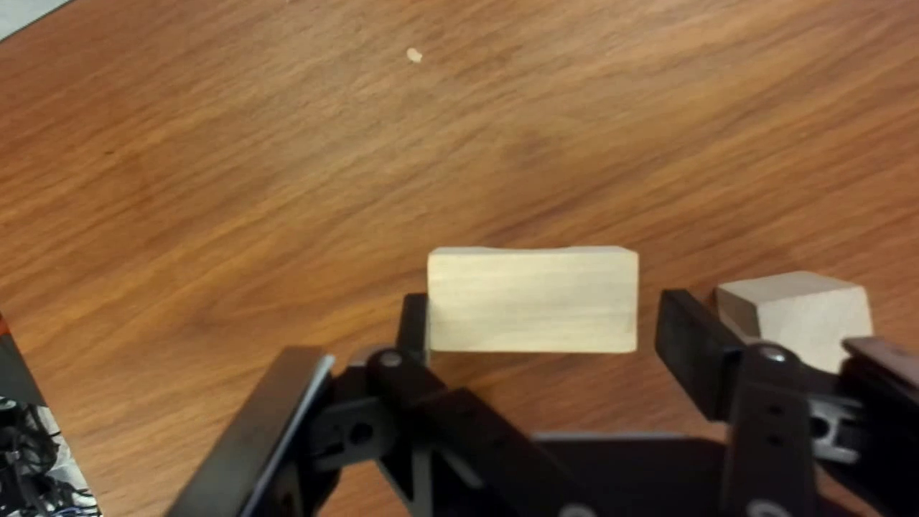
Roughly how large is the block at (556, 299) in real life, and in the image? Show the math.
Real size ≈ 5.8 cm
Endpoints: (428, 299), (637, 299)
Size in pixels = 637 - 428 = 209 px
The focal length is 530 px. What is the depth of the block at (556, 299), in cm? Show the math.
Distance = focal length · real size / size in pixels = 530 · 5.8 / 209 = 14.7 cm
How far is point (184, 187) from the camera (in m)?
0.197
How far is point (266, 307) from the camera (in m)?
0.199
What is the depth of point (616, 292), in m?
0.144
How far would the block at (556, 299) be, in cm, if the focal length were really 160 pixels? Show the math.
Distance = focal length · real size / size in pixels = 160 · 5.8 / 209 = 4.4 cm
